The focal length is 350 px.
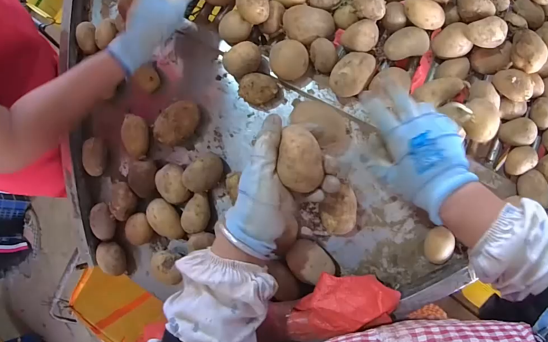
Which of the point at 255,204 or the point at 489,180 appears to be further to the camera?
the point at 489,180

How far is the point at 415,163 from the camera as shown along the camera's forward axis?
1.063ft

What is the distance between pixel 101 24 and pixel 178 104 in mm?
223

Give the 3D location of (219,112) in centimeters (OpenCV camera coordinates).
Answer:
(-8.4, -8.6, 51.0)

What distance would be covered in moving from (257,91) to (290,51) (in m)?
0.069

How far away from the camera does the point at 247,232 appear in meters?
0.339

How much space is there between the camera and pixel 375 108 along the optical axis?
353 millimetres

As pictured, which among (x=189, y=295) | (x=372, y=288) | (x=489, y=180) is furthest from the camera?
(x=489, y=180)

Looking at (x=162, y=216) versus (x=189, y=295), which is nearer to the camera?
(x=189, y=295)

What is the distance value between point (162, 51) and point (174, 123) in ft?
0.482

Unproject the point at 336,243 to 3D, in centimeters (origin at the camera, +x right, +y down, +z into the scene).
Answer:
(8.6, 10.6, 48.0)

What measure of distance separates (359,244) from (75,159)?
45.8 cm

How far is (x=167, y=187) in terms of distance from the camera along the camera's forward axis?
1.556ft

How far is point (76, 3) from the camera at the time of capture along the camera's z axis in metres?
0.523

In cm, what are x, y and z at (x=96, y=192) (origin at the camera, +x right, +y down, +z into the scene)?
(-30.5, 4.7, 53.4)

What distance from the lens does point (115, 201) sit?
0.479 metres

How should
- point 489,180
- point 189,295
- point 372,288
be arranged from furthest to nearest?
point 489,180 → point 372,288 → point 189,295

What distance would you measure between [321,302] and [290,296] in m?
0.092

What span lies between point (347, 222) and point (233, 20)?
32.1 centimetres

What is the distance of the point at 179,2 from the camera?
0.406m

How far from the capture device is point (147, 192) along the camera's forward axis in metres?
0.500

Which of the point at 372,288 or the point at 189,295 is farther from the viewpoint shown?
the point at 372,288

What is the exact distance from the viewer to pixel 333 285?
0.369 metres
